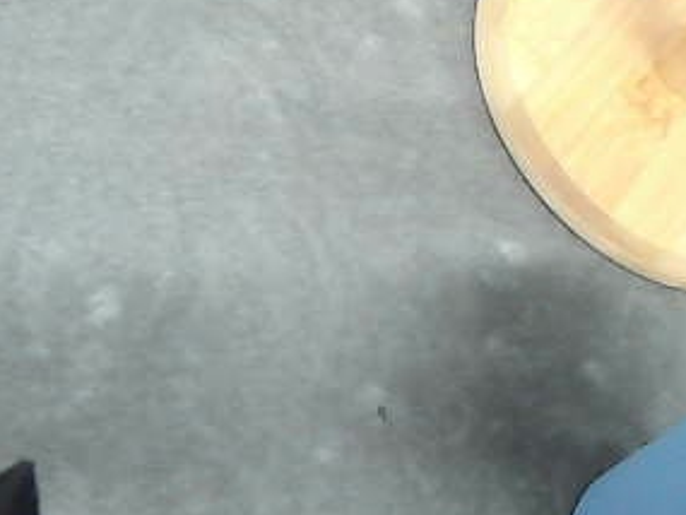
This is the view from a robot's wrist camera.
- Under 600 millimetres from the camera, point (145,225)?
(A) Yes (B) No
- (A)
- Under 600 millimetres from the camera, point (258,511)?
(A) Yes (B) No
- (A)
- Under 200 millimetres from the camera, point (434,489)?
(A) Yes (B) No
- (B)
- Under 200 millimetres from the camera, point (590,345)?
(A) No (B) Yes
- (A)
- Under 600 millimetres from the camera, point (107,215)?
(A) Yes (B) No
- (A)
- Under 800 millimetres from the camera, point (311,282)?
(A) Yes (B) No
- (A)
